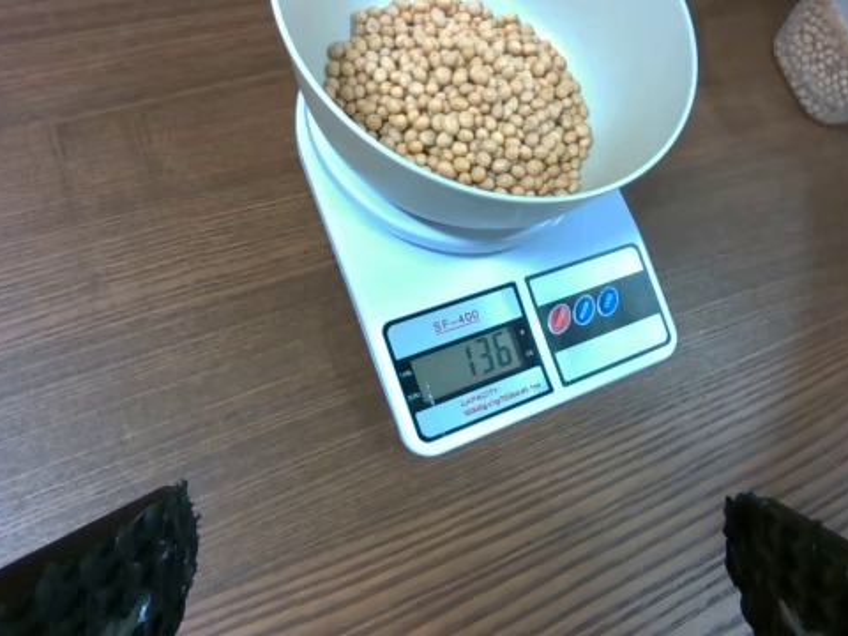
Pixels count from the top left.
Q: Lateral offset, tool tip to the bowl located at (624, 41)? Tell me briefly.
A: Should be 6.9 cm right.
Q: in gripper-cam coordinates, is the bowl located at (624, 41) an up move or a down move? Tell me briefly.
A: Go up.
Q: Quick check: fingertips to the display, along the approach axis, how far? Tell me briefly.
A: 15.9 cm along the approach axis.
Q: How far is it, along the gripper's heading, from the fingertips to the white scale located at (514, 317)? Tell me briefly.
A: Approx. 17.3 cm.
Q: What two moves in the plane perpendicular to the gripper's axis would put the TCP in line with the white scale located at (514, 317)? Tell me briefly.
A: Shift 1.9 cm right and 4.6 cm down.
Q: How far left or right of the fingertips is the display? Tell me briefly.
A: That's 0.4 cm right.
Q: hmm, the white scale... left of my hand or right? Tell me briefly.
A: Looks like right.
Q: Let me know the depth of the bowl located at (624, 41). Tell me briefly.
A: The camera is 26.3 cm from the bowl located at (624, 41).
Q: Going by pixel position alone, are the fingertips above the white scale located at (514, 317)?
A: No.
